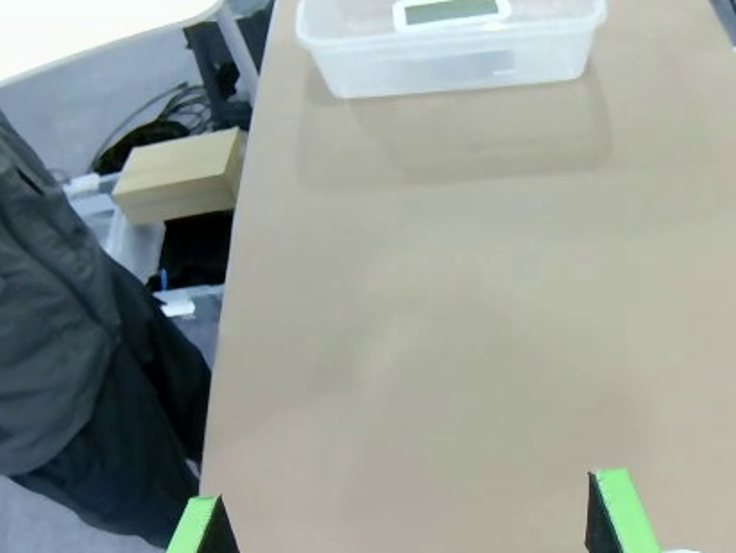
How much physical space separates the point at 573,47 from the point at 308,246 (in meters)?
0.35

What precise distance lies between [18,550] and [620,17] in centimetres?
179.6

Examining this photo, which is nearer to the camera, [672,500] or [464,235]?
[672,500]

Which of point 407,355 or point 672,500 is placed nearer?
point 672,500

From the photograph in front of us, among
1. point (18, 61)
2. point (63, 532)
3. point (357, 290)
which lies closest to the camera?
point (357, 290)

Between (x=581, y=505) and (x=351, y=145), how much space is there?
0.44 meters

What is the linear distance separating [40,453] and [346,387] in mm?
338

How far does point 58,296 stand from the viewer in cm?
58.2

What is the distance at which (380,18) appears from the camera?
0.80 metres

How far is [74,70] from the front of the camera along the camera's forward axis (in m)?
2.54

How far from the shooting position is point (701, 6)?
0.74 meters

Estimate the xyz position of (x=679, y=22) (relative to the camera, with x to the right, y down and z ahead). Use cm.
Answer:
(39.3, -33.2, 72.6)

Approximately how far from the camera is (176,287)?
166.2 cm

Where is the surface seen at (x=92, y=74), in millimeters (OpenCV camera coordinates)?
(-1162, -859, 2492)

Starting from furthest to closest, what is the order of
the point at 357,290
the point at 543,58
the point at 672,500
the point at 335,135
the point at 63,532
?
1. the point at 63,532
2. the point at 335,135
3. the point at 543,58
4. the point at 357,290
5. the point at 672,500

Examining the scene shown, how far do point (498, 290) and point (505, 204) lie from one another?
3.83 inches

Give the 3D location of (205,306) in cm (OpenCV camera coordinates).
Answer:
(-41.1, 7.4, 160.8)

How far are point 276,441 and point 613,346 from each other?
30.0 centimetres

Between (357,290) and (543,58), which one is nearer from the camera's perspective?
(357,290)

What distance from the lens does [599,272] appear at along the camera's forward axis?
568mm

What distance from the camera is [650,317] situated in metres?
0.54

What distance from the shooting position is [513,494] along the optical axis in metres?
0.48

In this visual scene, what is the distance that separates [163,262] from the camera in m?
1.72
